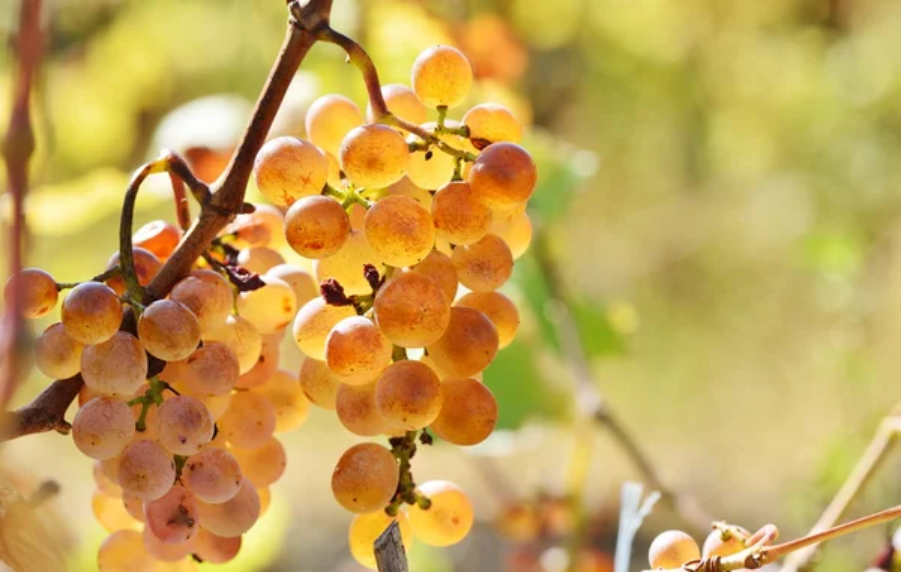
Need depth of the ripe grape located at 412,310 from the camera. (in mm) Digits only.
301
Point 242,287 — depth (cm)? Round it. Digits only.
32
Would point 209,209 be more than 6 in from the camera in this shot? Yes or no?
yes
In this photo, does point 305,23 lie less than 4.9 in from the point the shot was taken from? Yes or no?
no
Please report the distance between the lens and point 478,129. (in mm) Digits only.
325
